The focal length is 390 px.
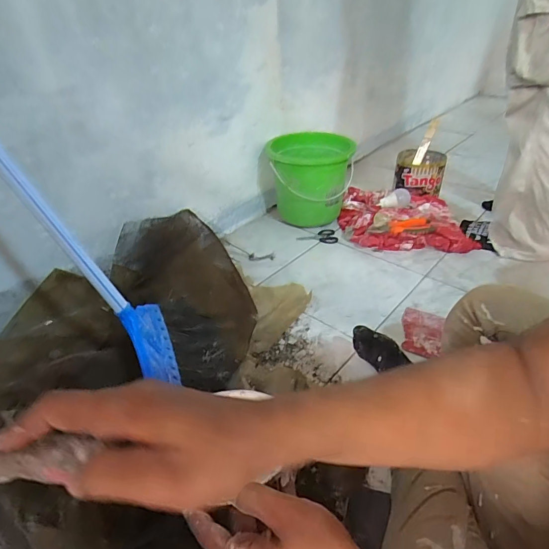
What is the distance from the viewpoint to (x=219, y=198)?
1.160 meters

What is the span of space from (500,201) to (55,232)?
1044 millimetres

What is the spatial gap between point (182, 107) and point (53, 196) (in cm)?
37.2

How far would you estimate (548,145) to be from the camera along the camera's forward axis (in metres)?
0.901

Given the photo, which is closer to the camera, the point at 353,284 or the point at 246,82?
the point at 353,284

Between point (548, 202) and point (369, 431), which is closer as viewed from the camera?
point (369, 431)

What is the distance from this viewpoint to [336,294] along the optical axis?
0.953 metres

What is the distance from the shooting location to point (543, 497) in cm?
45.6

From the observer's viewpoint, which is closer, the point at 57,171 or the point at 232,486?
the point at 232,486

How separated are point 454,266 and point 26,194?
98.1 centimetres

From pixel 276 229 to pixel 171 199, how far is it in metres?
0.372

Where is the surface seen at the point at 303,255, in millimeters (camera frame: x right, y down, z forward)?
(82, -54, 1104)

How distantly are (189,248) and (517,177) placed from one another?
844 mm

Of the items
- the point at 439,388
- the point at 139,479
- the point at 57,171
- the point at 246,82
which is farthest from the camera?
the point at 246,82

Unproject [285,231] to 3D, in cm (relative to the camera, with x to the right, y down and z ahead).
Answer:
(3.6, -13.7, 124.9)

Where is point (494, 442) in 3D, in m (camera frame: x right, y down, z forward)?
(0.171, 0.131, 0.305)

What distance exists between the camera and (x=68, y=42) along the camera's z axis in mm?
723

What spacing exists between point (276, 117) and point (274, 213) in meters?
0.316

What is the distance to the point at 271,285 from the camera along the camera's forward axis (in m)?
0.981

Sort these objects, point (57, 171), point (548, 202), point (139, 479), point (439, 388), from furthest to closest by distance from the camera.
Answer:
point (548, 202) > point (57, 171) > point (439, 388) > point (139, 479)

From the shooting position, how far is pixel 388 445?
11.12 inches

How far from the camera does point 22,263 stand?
783 mm

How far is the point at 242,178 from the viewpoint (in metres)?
1.207
